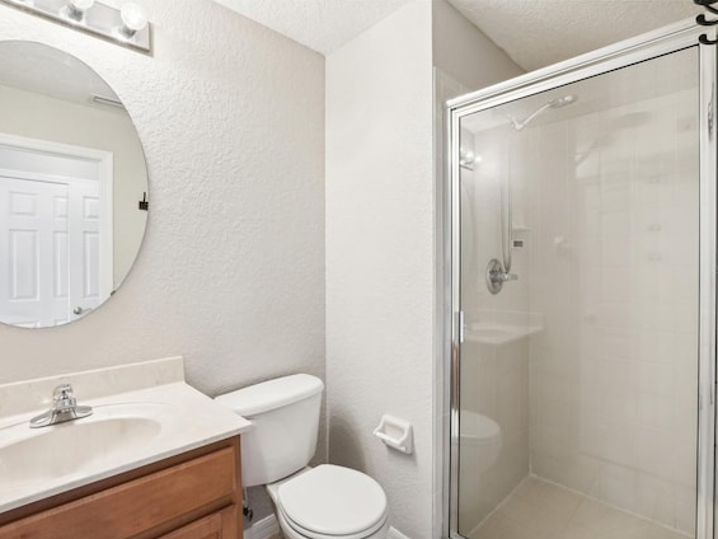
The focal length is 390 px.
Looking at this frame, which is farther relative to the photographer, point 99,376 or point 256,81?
point 256,81

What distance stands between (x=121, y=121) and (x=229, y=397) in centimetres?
108

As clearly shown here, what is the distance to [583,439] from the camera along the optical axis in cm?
198

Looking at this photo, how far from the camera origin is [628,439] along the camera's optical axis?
1.90m

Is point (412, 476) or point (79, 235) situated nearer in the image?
point (79, 235)

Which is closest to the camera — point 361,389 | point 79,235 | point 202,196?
point 79,235

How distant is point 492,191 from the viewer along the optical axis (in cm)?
171

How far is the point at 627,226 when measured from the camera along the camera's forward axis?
172cm

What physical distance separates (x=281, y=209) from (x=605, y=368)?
1.74 metres

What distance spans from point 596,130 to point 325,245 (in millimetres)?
1320

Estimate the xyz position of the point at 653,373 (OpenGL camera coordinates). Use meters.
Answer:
(1.31, -0.46, -1.76)

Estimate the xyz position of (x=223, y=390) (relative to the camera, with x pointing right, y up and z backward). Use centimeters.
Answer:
(-57, -51, -163)

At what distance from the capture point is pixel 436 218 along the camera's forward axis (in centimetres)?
160

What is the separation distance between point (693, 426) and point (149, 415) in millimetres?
1770

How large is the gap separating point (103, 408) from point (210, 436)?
0.45m

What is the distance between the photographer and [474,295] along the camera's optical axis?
1688 mm

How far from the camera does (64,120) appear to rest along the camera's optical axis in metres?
1.29

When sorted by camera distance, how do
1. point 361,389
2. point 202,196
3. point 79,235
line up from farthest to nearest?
point 361,389, point 202,196, point 79,235

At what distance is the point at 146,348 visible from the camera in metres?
1.44

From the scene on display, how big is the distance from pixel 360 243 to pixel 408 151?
0.47 m

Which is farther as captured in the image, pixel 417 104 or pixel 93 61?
pixel 417 104

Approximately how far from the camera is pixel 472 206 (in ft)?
5.45

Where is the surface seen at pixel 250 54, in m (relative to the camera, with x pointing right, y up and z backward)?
(-0.47, 0.95, -1.72)
